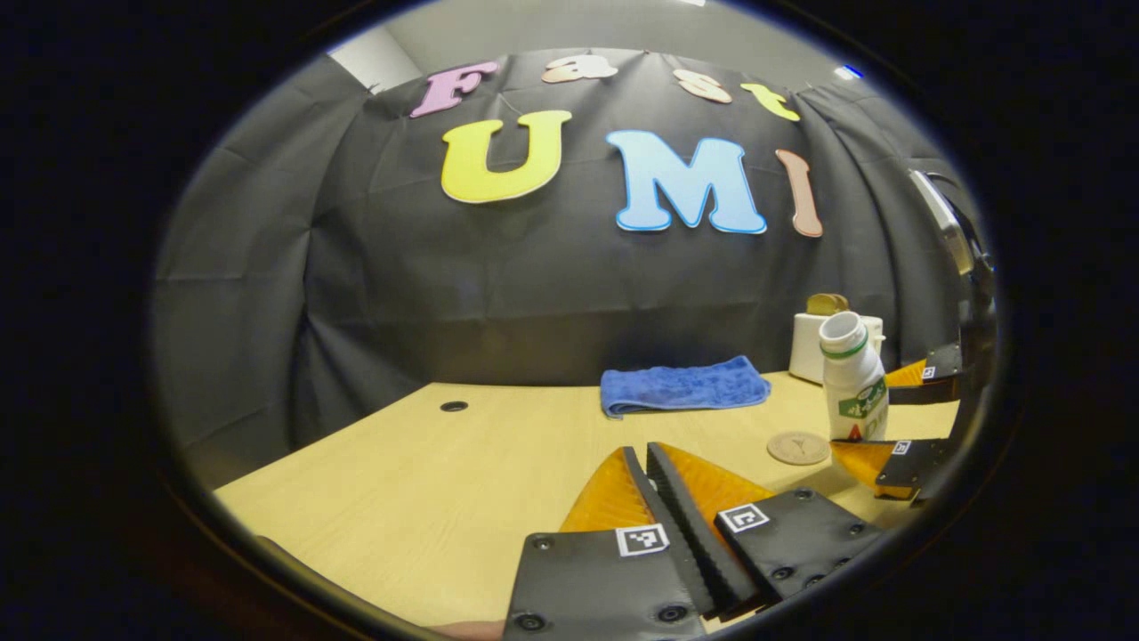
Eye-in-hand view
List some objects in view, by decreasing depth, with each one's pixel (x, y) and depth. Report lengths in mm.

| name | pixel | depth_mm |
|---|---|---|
| yellow letter | [465, 177] | 591 |
| blue letter | [716, 164] | 535 |
| blue towel | [733, 383] | 476 |

